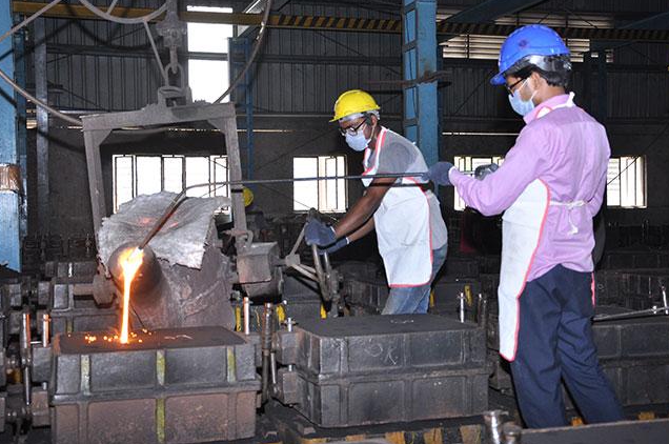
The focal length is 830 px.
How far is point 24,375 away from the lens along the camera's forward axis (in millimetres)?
3796

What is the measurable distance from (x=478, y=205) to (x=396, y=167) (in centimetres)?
149

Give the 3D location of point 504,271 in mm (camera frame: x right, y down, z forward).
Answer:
(728, 214, 3555)

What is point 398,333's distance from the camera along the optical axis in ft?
12.4

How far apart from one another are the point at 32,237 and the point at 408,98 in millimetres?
7443

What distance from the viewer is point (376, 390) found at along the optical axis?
373 centimetres

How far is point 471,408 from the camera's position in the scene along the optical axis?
3888 millimetres

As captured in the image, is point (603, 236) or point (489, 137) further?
point (489, 137)

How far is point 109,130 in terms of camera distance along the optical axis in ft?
15.4

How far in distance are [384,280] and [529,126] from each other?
323 centimetres

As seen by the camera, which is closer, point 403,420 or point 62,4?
point 403,420

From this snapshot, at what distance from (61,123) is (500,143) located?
35.7 feet

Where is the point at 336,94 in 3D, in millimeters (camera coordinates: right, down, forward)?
(38, -3131, 20300)

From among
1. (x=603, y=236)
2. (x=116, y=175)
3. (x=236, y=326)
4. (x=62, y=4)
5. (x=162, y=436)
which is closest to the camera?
(x=162, y=436)

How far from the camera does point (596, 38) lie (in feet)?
51.3

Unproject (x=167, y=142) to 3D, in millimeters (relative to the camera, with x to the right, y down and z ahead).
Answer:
(-3864, -1841, 19171)

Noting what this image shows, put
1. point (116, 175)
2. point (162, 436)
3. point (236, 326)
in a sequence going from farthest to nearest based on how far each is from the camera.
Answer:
point (116, 175) → point (236, 326) → point (162, 436)

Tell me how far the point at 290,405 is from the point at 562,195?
1.62 metres

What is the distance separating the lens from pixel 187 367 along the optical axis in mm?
3494

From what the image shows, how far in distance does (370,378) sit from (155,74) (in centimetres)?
1670

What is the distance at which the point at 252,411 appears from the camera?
3.59 metres

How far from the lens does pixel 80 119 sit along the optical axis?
474 centimetres

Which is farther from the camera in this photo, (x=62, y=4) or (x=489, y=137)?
(x=489, y=137)
